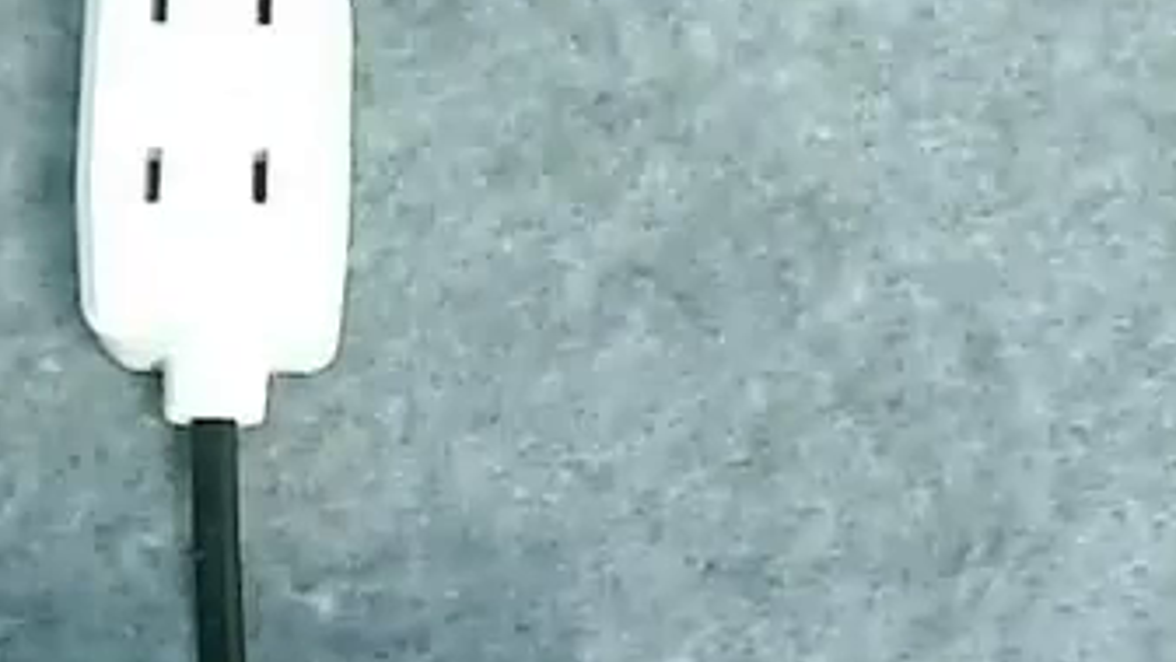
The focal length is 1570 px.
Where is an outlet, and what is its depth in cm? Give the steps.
Location: (218, 169)
Edge pixels: (78, 178), (348, 178)
Size in the image = 348 − 78 = 270 px
True size ≈ 3.0 cm
Distance = focal length × true size ÷ size in the image = 1570 × 3.0 ÷ 270 = 17.4 cm
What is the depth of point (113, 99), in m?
0.178
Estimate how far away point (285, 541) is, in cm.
18.7
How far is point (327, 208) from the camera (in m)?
0.178
